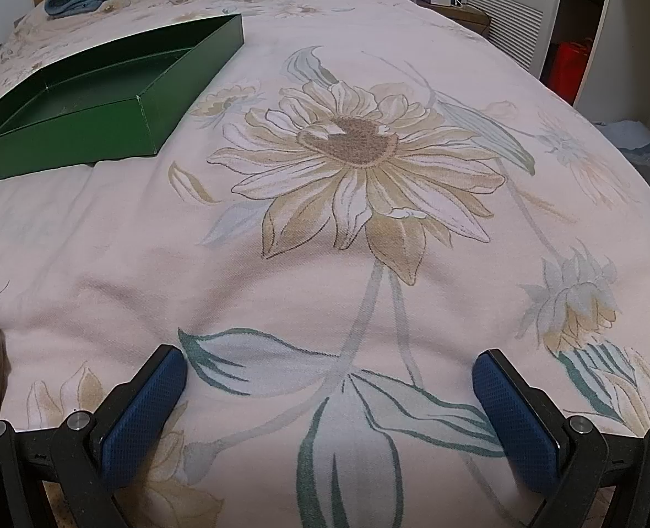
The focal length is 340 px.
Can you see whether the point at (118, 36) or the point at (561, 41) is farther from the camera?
the point at (561, 41)
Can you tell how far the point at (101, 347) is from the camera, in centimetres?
9.3 centimetres
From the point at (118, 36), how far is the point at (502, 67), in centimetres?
63.5 centimetres
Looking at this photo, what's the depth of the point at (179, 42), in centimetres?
27.1 centimetres
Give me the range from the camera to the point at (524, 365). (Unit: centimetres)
8.4 centimetres
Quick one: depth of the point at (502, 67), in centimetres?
25.9 centimetres
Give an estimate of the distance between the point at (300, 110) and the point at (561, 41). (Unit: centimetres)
129.6 centimetres
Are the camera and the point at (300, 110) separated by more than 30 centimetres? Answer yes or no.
no
